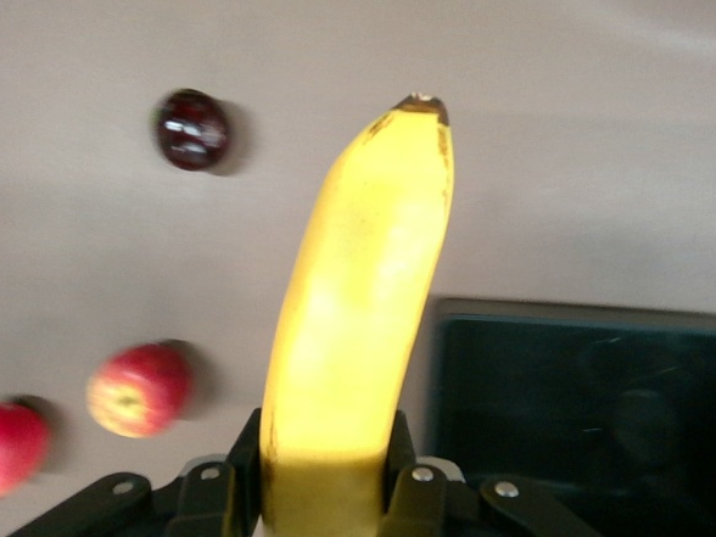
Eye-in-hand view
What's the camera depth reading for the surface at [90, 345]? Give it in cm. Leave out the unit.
42.9
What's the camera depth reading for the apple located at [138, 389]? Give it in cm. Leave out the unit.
36.5
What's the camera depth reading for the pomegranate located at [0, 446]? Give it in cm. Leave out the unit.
38.5
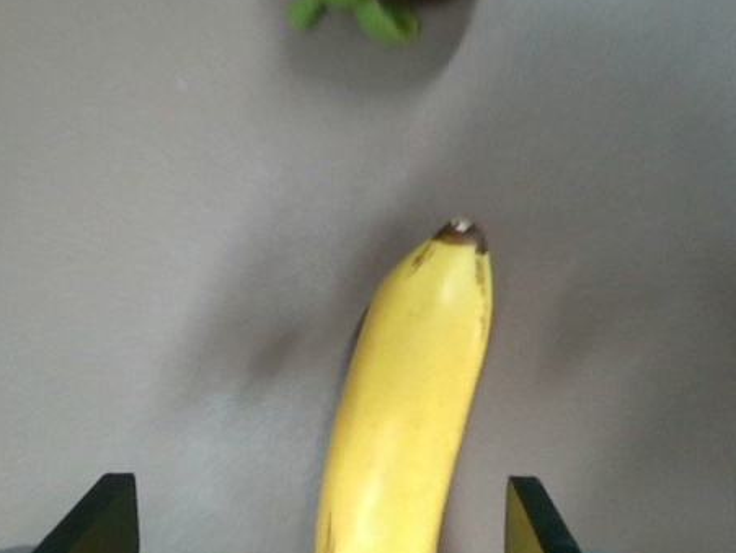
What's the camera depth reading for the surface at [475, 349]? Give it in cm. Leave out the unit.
17.6
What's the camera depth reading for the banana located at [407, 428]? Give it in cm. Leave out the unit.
17.4
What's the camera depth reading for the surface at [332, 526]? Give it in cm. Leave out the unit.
18.2
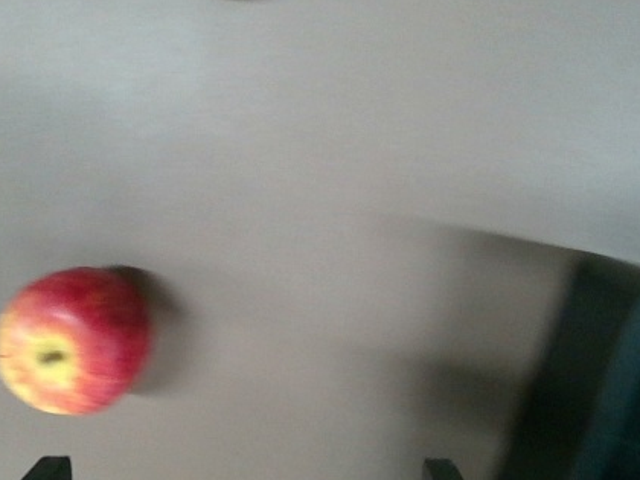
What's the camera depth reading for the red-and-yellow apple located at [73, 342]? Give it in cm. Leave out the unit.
26.9
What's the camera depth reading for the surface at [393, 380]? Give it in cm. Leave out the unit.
32.4
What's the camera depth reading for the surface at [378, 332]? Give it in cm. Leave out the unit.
32.1
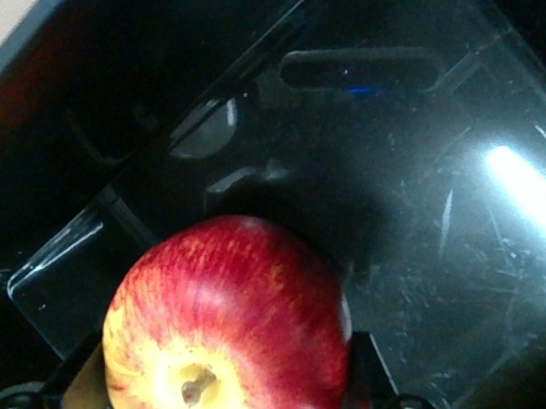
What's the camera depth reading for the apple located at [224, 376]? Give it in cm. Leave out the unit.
12.7
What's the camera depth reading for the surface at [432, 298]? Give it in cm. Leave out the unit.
17.7
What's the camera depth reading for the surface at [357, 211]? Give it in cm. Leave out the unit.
17.4
